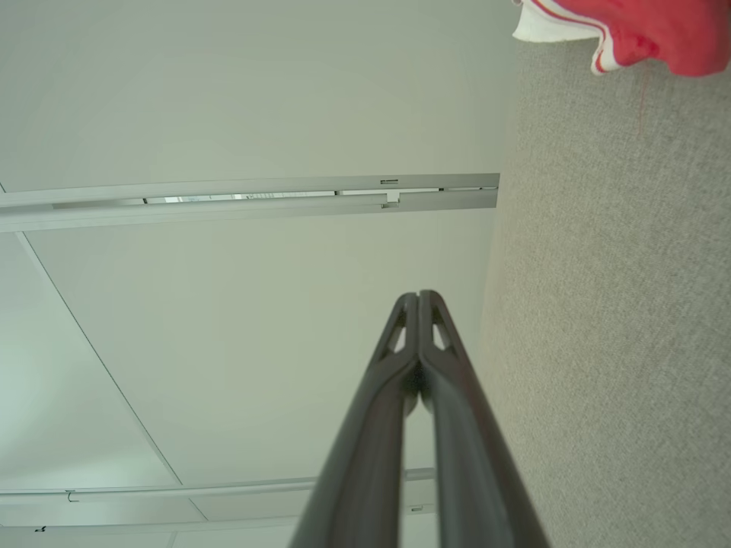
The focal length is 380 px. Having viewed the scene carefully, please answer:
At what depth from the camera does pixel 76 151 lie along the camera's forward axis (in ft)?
2.34

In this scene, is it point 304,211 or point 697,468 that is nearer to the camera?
point 697,468

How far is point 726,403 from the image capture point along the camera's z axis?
129 mm

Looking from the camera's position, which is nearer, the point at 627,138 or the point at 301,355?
the point at 627,138

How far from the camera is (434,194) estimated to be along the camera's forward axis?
74.4cm

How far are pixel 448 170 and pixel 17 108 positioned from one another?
75.8cm

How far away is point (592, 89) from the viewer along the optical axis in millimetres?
203

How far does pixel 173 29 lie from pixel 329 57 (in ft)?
0.79

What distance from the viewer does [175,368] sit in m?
0.98

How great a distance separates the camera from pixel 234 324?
0.91 metres

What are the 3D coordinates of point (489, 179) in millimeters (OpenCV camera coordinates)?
(252, -190, 734)

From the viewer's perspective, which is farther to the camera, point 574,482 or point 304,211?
point 304,211

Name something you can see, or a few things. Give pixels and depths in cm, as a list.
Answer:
- garment [635,30]: 12.7 cm

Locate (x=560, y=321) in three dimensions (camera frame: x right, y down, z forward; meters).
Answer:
(0.139, 0.034, 0.253)

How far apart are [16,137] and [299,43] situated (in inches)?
20.85

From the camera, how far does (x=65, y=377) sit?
3.253 ft

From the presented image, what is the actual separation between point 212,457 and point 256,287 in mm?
650

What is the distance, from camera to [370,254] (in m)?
0.81
